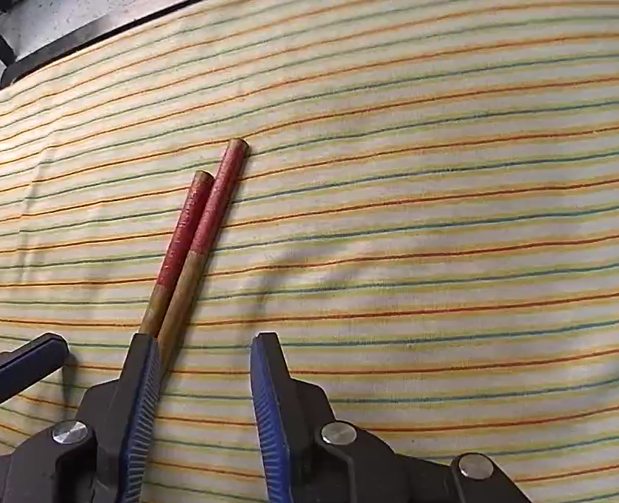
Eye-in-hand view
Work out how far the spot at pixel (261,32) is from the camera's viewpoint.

18.2 centimetres

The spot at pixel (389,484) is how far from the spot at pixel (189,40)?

19.7 centimetres

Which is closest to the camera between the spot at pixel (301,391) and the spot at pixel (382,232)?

the spot at pixel (301,391)

